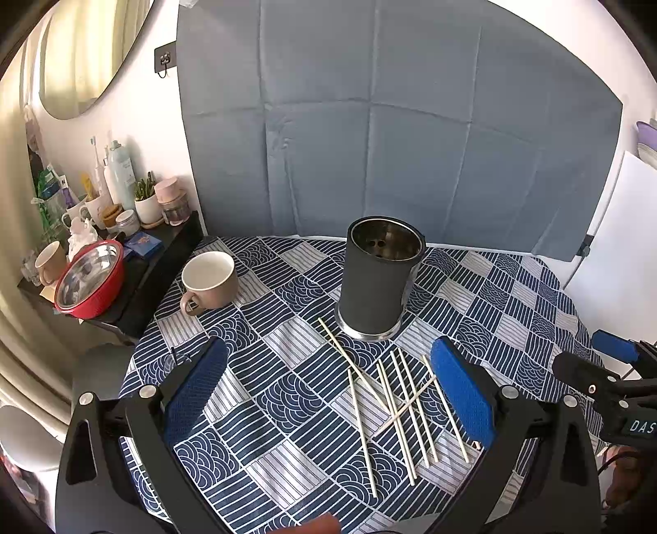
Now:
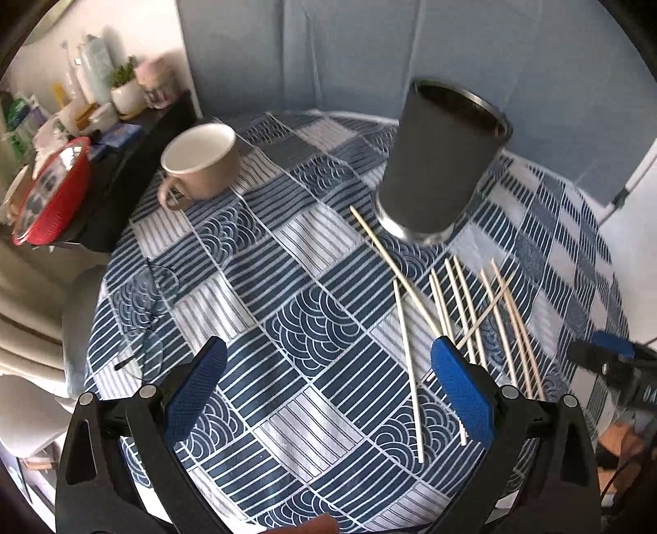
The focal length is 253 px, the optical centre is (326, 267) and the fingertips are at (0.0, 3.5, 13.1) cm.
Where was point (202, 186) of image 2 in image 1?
[211, 300]
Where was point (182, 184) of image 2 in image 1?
[196, 297]
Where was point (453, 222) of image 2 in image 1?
[397, 322]
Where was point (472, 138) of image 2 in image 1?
[387, 267]
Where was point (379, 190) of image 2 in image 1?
[339, 304]
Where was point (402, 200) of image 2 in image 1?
[354, 311]
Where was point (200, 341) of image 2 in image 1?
[211, 407]
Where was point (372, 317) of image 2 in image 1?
[332, 394]
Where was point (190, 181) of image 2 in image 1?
[203, 296]
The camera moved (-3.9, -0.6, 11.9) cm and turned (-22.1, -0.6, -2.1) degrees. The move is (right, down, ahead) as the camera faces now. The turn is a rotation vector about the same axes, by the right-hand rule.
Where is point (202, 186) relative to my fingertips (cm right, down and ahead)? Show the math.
Match in image 1: (211, 300)
Lens distortion: too large to triangulate
Estimated depth ~ 26.7 cm
Right of the camera ~ -15.0 cm
Down from the camera ~ -9.7 cm
Offset = (right, down, depth) - fingertips = (-15.0, -9.7, 26.7) - (0.0, 3.5, 13.1) = (-15.0, -13.2, 13.6) cm
Would closing now pinch that exact spot? no
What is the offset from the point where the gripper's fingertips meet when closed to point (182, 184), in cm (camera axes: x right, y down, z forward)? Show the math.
Match in image 1: (196, 297)
Lens distortion: too large to triangulate
Estimated depth ~ 25.5 cm
Right of the camera ~ -17.3 cm
Down from the camera ~ -9.9 cm
Offset = (right, down, depth) - fingertips = (-17.3, -9.9, 25.5) - (0.0, 3.5, 13.1) = (-17.3, -13.4, 12.4) cm
Would closing now pinch that exact spot? no
